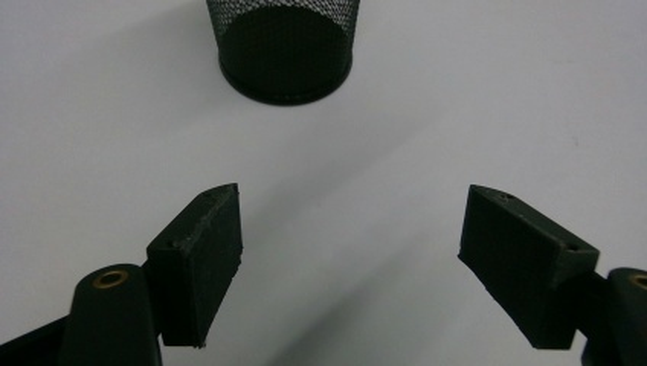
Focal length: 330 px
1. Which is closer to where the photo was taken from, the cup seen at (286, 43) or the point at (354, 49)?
cup seen at (286, 43)
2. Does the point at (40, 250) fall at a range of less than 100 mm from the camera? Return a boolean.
False
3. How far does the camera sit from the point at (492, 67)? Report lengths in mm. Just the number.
220
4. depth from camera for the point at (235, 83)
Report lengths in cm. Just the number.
19.5
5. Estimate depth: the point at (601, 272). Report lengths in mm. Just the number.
164
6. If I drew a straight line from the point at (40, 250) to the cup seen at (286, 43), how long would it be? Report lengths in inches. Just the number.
6.0
